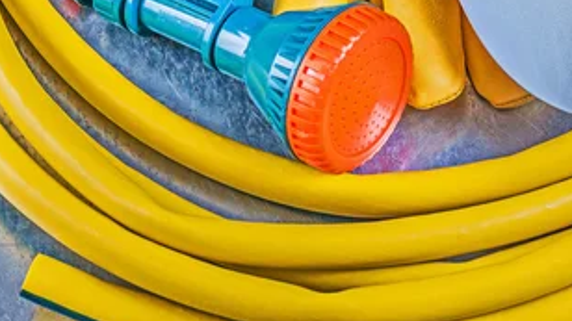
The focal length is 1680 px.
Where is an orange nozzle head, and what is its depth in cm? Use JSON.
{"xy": [350, 89], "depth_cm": 60.1}
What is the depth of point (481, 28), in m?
0.63
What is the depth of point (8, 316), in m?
0.65
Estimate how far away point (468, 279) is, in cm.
60.9
